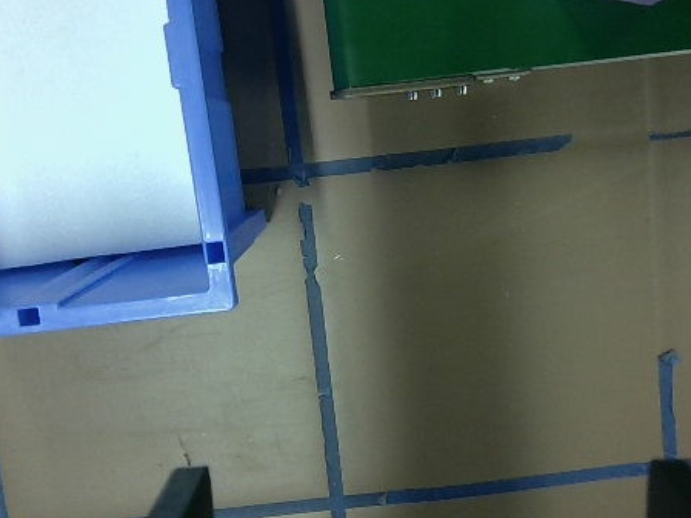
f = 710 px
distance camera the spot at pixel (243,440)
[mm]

511

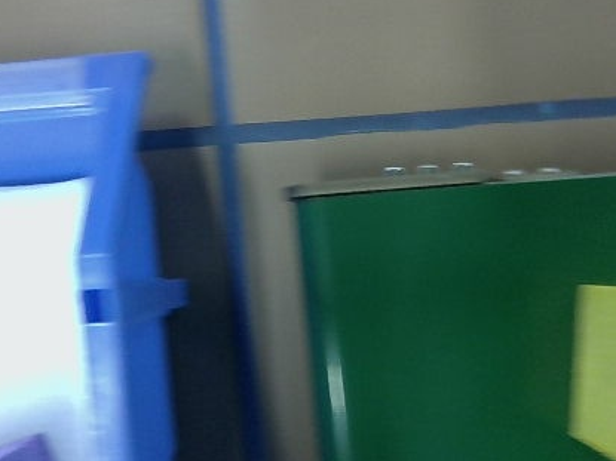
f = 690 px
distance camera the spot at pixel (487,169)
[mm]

348

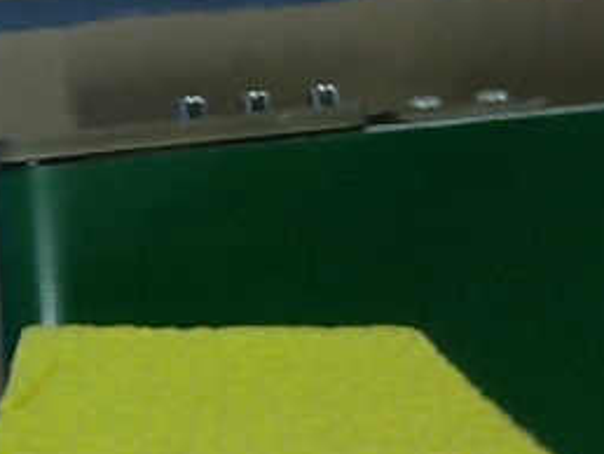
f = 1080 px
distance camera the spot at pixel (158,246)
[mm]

223

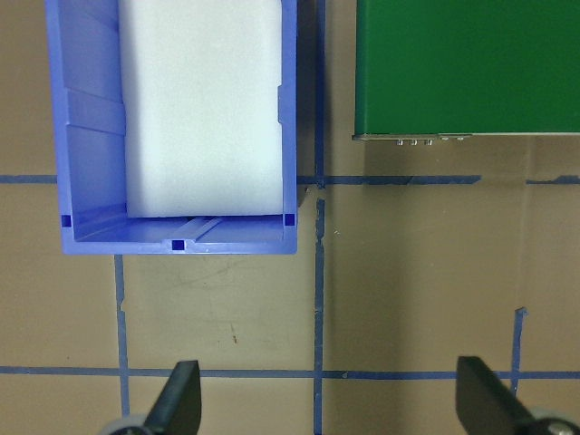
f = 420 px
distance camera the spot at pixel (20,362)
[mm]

524

